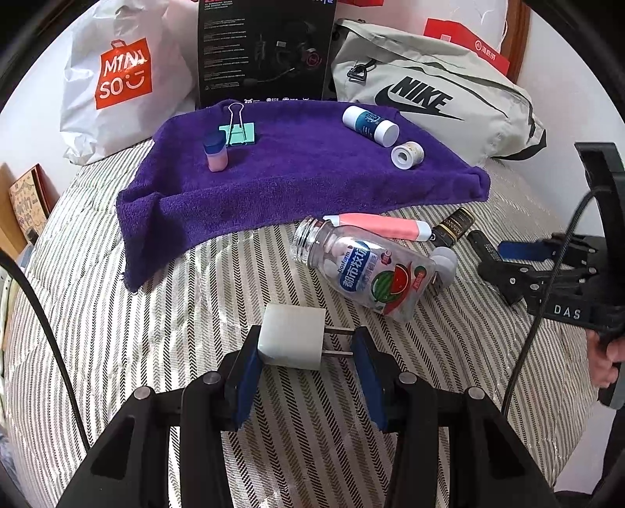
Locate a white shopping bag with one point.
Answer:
[116,78]

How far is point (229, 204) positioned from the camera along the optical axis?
0.145 metres

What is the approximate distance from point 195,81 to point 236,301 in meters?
0.366

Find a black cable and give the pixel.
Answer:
(39,312)

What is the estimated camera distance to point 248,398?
0.078 metres

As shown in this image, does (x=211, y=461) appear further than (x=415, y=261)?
No

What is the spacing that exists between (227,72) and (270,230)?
306mm

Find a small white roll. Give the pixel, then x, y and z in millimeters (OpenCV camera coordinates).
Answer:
(407, 154), at (108, -127, 224)

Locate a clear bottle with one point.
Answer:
[367, 269]

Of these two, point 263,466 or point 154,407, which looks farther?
point 263,466

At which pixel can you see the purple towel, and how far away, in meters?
[312, 176], 0.153 meters

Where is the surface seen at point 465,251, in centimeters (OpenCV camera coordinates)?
(14.0, -1.8, 18.1)

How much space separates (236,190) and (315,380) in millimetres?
120

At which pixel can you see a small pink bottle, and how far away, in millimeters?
(216,154), 185 millimeters

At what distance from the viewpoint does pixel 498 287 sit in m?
0.149

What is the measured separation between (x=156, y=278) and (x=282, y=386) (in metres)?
0.108

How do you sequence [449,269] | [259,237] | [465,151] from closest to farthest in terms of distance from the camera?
[449,269] → [259,237] → [465,151]

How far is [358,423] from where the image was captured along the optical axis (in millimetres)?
100

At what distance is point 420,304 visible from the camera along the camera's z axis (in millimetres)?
146

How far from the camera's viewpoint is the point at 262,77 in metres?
0.283

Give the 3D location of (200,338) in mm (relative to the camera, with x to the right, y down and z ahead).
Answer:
(-60, 38, 120)

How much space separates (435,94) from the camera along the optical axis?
25.5cm

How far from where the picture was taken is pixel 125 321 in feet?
0.387
